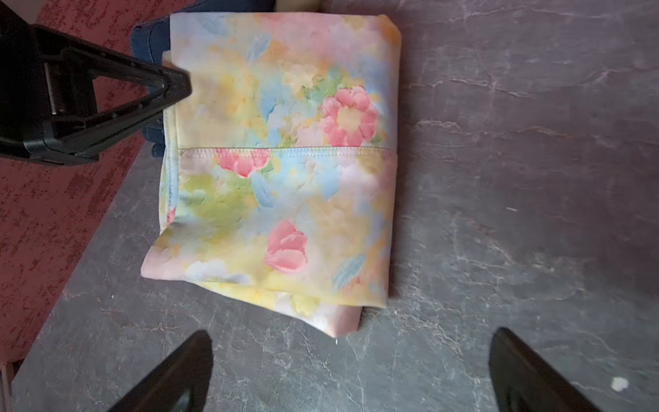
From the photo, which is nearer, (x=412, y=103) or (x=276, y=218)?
(x=276, y=218)

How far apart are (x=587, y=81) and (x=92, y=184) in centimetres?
72.7

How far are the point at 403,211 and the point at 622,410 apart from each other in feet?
0.52

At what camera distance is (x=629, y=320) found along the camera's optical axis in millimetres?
156

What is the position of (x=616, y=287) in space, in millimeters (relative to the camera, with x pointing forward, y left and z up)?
(162, -161, -42)

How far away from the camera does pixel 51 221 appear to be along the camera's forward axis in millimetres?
551

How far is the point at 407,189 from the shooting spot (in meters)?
0.25

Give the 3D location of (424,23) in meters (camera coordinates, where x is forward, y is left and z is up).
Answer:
(0.285, -0.097, 0.173)

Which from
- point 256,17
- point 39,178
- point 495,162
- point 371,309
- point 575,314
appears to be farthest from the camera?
point 39,178

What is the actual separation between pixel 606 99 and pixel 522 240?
106mm

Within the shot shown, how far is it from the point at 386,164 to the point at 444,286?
0.09 m

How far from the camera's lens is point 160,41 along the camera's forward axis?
16.25 inches

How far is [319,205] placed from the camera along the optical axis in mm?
235

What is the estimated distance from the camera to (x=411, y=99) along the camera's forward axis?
269mm

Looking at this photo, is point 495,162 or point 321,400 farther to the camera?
point 321,400

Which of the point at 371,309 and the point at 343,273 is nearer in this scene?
the point at 343,273

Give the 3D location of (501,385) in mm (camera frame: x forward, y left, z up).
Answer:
(91, -52, -50)

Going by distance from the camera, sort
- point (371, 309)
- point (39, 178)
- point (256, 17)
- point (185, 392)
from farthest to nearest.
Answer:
point (39, 178) → point (256, 17) → point (371, 309) → point (185, 392)

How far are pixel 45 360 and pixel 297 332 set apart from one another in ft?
1.55

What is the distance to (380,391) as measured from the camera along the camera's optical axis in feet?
0.71

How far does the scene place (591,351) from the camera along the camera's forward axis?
6.38 inches

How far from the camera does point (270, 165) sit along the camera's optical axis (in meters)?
0.26

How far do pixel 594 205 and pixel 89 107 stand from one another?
321 mm
